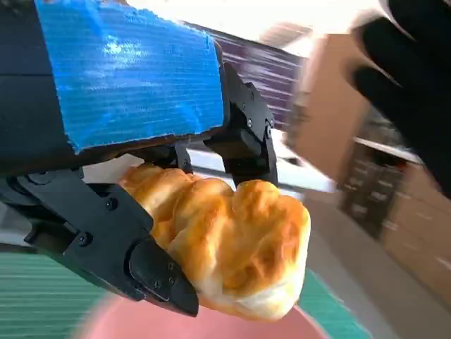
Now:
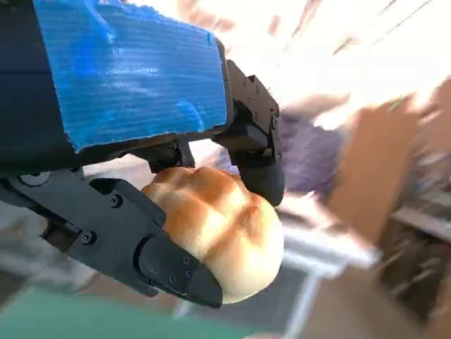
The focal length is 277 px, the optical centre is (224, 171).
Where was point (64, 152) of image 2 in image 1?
on the gripper
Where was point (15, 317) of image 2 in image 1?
out of view
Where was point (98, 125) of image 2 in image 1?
on the gripper
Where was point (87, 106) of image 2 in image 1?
on the gripper
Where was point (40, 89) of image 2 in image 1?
on the gripper
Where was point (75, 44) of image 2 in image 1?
on the gripper
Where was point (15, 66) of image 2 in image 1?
on the gripper
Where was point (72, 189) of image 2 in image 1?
on the gripper
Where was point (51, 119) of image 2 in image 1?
on the gripper
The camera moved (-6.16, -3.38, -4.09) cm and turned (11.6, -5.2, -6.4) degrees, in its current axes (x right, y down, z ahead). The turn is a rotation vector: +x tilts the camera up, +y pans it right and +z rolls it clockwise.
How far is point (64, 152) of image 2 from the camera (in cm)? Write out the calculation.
Same point in image 1: it moves with the camera, so can't triangulate
Estimated depth: about 5.5 cm
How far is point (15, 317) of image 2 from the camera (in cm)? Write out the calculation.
Same point in image 1: out of view, so can't triangulate
Estimated depth: about 36.3 cm
